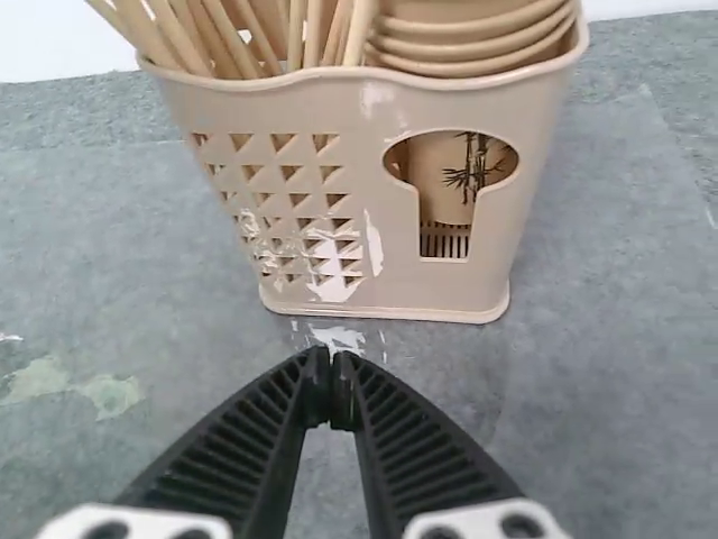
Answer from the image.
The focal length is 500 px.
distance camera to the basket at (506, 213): 20 cm
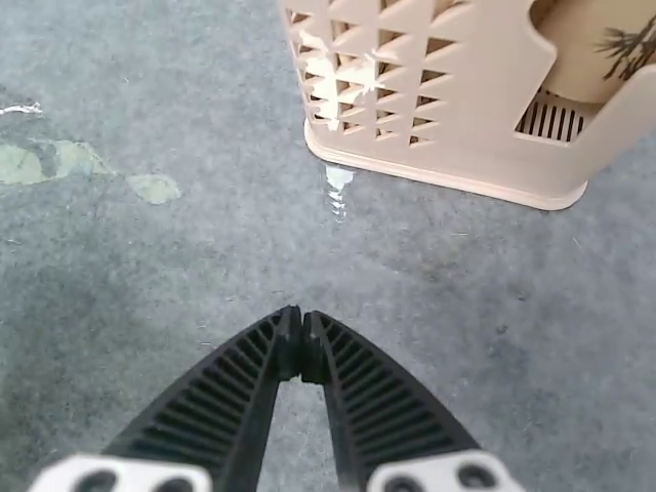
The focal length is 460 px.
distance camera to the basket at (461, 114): 17 cm
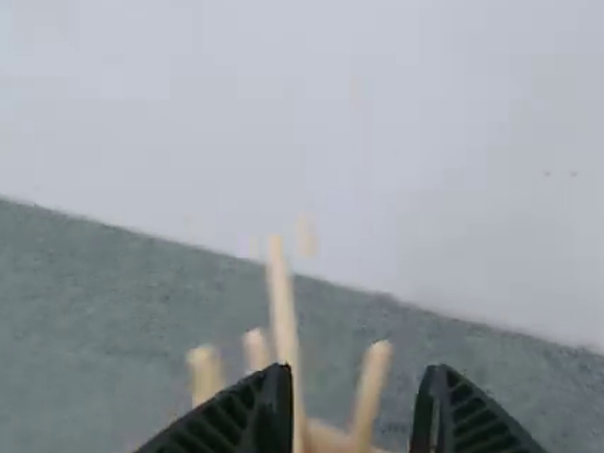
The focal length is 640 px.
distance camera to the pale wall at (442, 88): 34 cm
